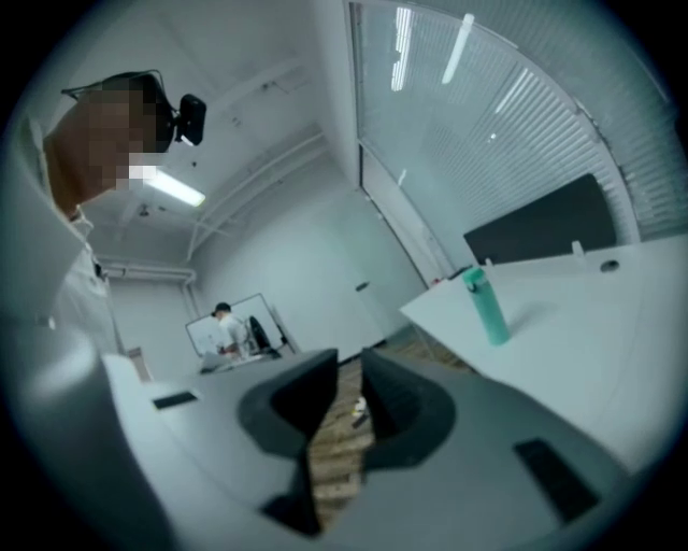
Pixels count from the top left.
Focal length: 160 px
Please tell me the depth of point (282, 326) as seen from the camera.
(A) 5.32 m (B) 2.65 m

B

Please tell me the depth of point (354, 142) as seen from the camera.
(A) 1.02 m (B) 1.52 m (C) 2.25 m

B

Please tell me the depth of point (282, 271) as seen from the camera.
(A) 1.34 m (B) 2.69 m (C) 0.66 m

B

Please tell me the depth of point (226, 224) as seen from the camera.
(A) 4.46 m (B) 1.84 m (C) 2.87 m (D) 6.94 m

C

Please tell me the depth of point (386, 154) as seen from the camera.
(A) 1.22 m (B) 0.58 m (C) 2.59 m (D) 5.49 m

A

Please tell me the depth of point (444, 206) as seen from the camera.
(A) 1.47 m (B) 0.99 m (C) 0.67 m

B

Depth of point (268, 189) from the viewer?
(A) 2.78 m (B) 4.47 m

A

